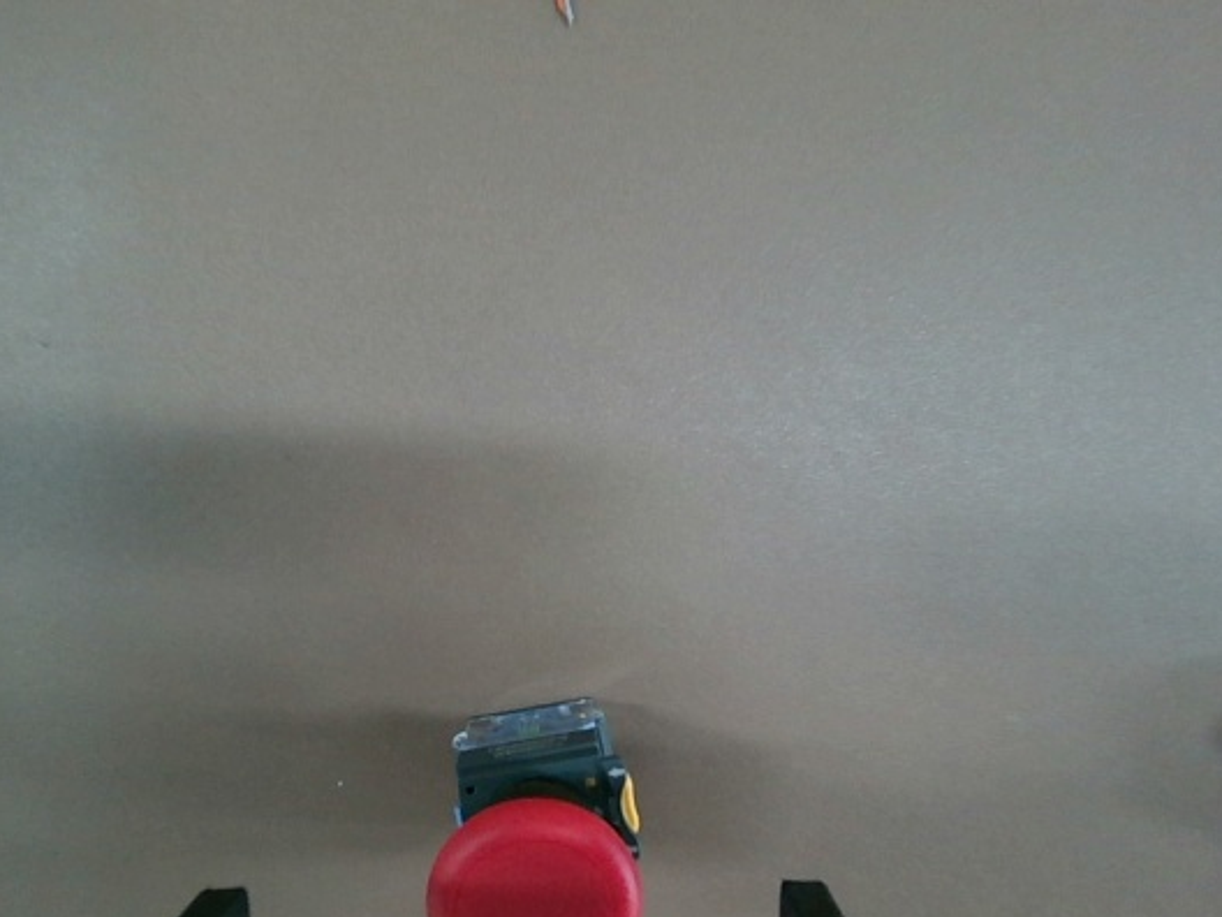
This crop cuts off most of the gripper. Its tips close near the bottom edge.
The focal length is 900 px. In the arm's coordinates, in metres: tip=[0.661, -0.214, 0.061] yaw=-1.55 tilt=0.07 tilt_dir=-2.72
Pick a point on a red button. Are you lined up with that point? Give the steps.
Red button: pixel (531, 899)
Where the gripper would land: (520, 904)
Gap right in the picture: about 0.002 m
Gap up in the picture: about 0.005 m
Picture right, in the arm's axes = (cos(yaw), sin(yaw)) = (cos(-1.55), sin(-1.55)) = (0.021, -1.000)
Picture up, in the arm's axes = (-sin(yaw), cos(yaw)) = (1.000, 0.021)
Move = gap right * picture right + gap up * picture up = 0.002 * (0.021, -1.000) + 0.005 * (1.000, 0.021) = (0.005, -0.002) m
Goal = tip + move = (0.661, -0.214) + (0.005, -0.002) = (0.666, -0.216) m
Distance to move = sqrt(0.005^2 + (-0.002)^2) = 0.005 m
Lined up (within 0.02 m)? 0.005 < 0.02, so yes
